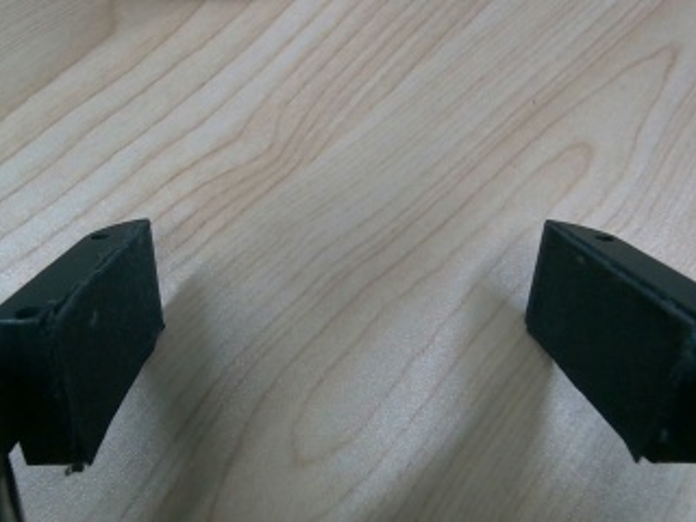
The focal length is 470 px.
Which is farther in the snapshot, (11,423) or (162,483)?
(162,483)

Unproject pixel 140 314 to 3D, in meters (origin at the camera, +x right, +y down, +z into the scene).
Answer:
(-0.037, 0.009, 0.081)

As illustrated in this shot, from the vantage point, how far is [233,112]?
0.403ft

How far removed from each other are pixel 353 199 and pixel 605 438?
0.073 metres

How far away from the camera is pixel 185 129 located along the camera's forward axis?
119 millimetres

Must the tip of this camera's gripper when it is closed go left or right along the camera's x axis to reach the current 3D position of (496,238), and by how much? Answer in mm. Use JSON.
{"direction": "right", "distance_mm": 33}

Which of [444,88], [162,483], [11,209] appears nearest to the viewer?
[162,483]

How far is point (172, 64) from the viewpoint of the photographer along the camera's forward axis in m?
0.128

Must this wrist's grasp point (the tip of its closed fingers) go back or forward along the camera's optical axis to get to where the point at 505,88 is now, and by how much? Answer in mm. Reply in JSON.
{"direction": "forward", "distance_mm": 21}

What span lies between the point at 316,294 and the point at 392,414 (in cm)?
2.9

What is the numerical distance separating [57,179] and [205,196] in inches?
1.46

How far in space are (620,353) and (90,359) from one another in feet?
0.252

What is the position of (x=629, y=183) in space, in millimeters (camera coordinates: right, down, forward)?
(70, -19, 123)

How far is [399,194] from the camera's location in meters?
0.116

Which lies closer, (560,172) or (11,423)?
(11,423)

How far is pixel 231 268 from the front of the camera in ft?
0.344

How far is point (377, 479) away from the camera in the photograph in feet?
0.294

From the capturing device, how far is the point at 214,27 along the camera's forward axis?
0.135 m

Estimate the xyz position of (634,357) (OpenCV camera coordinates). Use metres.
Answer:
(0.040, 0.013, 0.068)

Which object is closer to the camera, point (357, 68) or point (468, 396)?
point (468, 396)

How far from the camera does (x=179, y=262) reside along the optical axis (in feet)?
0.342

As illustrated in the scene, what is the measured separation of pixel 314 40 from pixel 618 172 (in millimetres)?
89

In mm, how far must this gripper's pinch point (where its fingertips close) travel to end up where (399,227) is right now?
14

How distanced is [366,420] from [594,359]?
0.042 metres

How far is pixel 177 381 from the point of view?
0.094 metres

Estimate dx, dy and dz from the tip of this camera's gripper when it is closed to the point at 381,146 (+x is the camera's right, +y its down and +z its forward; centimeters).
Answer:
(0.7, -3.1, 1.0)

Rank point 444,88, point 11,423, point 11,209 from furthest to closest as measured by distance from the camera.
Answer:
point 444,88
point 11,209
point 11,423
